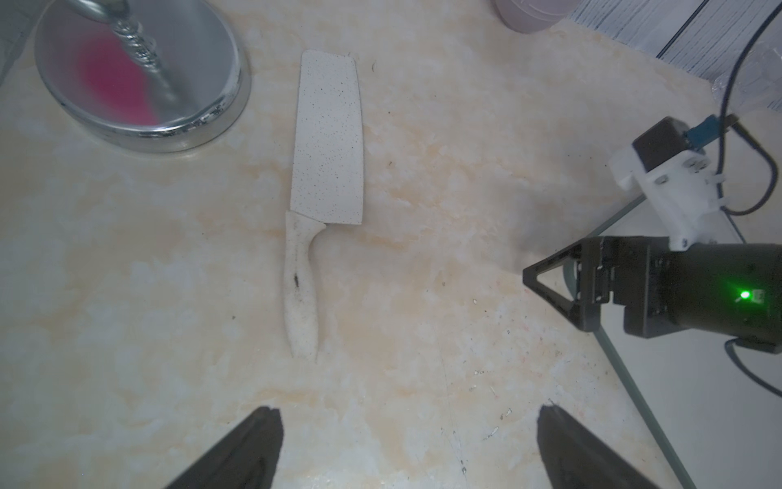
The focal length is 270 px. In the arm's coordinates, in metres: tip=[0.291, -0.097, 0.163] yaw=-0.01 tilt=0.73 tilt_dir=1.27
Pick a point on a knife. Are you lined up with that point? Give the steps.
Knife: at (328, 161)
Where the gripper would land if lowered straight down: (351, 350)
Error right in the picture: about -0.028 m
Error up in the picture: about 0.164 m
Picture right, in the arm's axes = (cos(yaw), sin(yaw)) = (cos(-0.01), sin(-0.01)) = (1.000, -0.010)
Picture up, in the arm's axes = (-sin(yaw), cos(yaw)) = (0.010, 1.000)
Move = error right * picture right + error up * picture up = -0.028 * (1.000, -0.010) + 0.164 * (0.010, 1.000) = (-0.026, 0.164) m
New position = tip + move = (0.291, -0.097) + (-0.026, 0.164) = (0.265, 0.067) m
Distance to move = sqrt((-0.026)^2 + 0.164^2) = 0.166 m
Lined up (within 0.02 m)? 0.166 >= 0.02, so no
